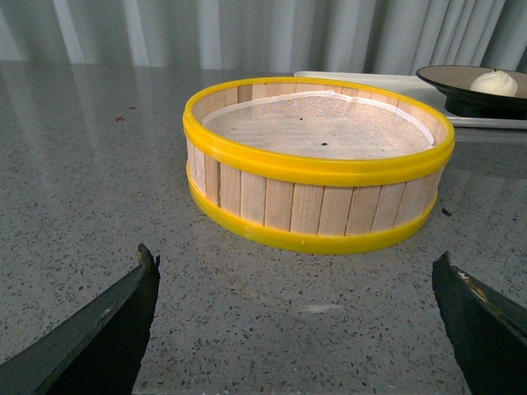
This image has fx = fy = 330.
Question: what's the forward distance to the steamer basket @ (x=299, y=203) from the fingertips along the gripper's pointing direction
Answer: Still 96 millimetres.

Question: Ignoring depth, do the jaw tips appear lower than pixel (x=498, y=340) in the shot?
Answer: No.

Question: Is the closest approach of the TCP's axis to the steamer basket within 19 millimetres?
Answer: no

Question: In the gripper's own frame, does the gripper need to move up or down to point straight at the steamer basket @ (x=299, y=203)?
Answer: You'd move down.

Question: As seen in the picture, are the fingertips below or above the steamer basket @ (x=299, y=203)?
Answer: In the picture, the fingertips are below the steamer basket @ (x=299, y=203).

